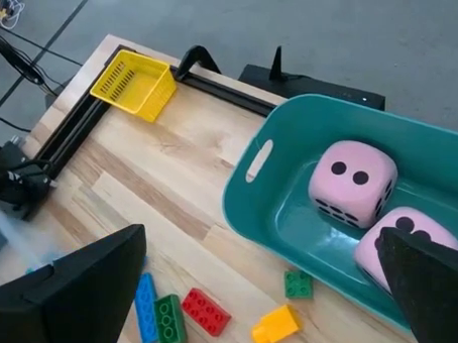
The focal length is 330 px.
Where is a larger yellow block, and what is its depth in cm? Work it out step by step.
Position in the image: (278, 324)
Opposite edges: (252, 337), (297, 315)
Apparent size = √((297 − 252)² + (337 − 315)²) = 50 px
Physical size ≈ 6.1 cm
Distance = focal length × physical size / apparent size = 330 × 6.1 / 50 = 40.3 cm
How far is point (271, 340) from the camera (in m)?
0.384
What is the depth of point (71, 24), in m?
2.651
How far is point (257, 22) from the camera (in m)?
1.899
